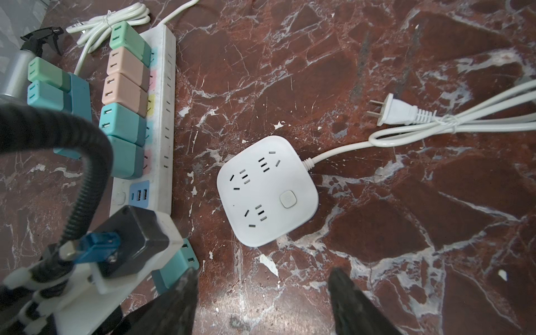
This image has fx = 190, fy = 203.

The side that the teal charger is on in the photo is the left.
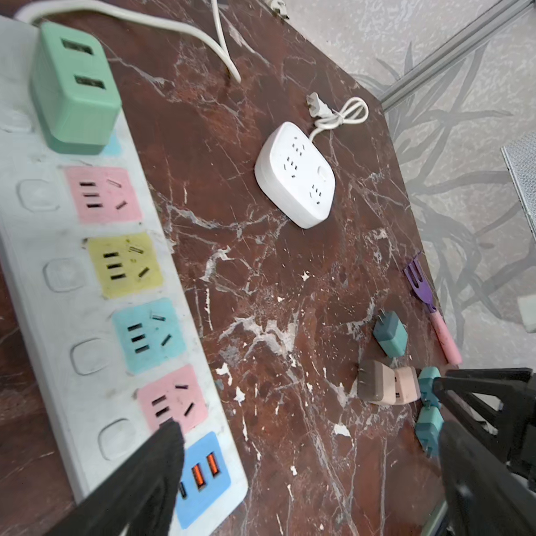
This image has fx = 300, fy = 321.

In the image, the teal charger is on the right.
